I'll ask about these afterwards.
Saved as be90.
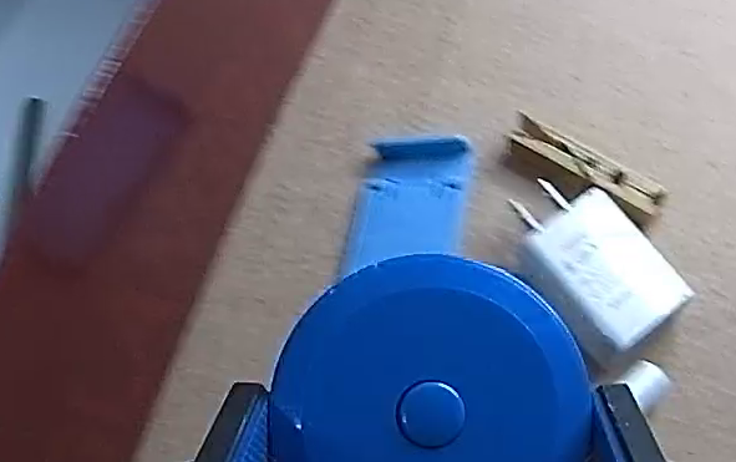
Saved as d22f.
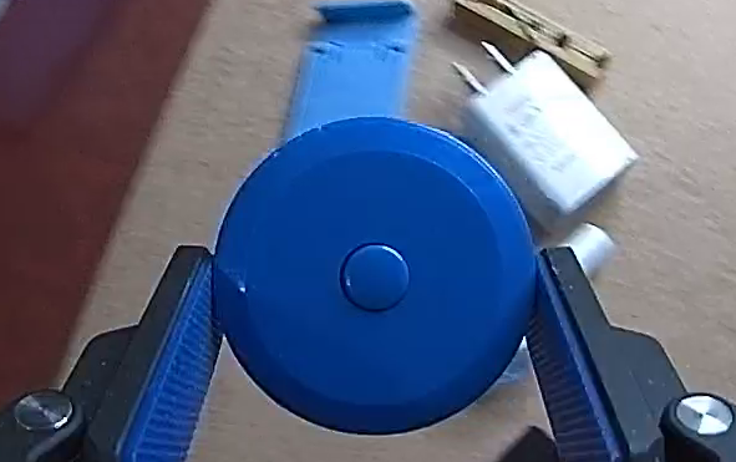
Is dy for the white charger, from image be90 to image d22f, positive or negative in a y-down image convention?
negative
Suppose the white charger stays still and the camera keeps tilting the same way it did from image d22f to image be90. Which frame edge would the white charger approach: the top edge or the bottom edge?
the bottom edge
